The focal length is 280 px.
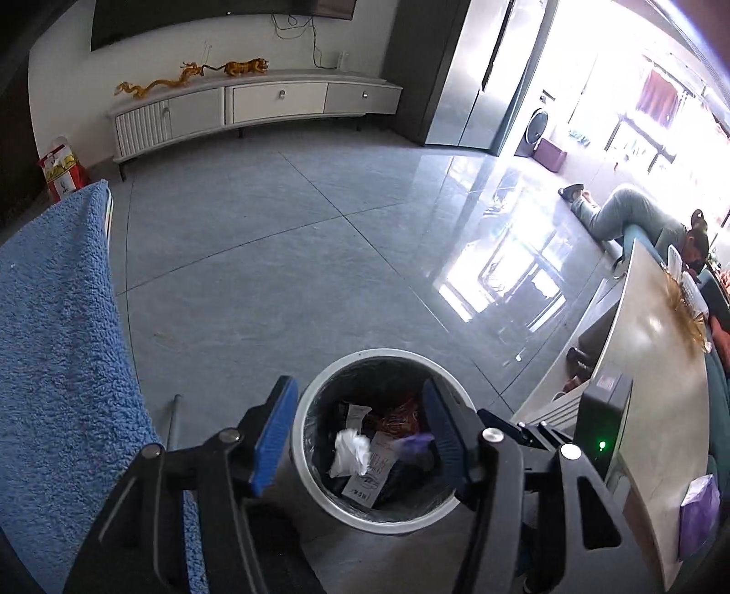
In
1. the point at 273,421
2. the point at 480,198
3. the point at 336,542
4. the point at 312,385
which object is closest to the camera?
the point at 273,421

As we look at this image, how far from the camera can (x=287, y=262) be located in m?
0.786

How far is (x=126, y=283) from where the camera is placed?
62.7cm

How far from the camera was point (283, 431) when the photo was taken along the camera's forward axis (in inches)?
3.83

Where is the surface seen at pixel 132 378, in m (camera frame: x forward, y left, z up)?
(0.108, 0.121, -0.037)

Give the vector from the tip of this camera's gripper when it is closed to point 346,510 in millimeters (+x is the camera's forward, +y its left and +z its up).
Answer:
(128, 16, -193)

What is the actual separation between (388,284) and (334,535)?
0.659m

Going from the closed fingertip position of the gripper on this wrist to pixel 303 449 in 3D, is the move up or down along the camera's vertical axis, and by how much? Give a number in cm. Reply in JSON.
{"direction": "down", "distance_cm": 12.2}

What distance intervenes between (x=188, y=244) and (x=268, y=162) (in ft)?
2.036

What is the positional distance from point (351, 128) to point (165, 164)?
1189 mm

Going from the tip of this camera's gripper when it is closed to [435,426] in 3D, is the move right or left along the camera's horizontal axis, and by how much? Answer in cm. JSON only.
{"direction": "right", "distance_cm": 2.9}

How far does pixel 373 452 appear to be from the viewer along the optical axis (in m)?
0.414

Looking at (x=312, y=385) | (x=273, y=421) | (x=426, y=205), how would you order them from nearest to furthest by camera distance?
(x=273, y=421) → (x=312, y=385) → (x=426, y=205)

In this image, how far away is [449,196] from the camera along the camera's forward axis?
4.119 feet

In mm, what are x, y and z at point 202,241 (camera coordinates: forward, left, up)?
(778, 508, 216)

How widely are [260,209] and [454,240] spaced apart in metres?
0.736

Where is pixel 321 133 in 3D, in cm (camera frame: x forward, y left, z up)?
(147.2, 24.1, 107.9)

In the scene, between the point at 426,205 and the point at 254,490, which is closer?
the point at 254,490

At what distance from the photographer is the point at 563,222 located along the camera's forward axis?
1.552 meters

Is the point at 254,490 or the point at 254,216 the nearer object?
the point at 254,490

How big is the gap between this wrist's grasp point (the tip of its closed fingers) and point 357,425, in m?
0.325

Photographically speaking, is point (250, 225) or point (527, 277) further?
point (527, 277)

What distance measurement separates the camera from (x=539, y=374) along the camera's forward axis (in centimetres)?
72.4

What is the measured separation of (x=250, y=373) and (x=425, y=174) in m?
1.300

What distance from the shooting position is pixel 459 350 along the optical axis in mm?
720

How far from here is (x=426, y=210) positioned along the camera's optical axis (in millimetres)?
1115

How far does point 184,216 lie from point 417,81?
1.609 metres
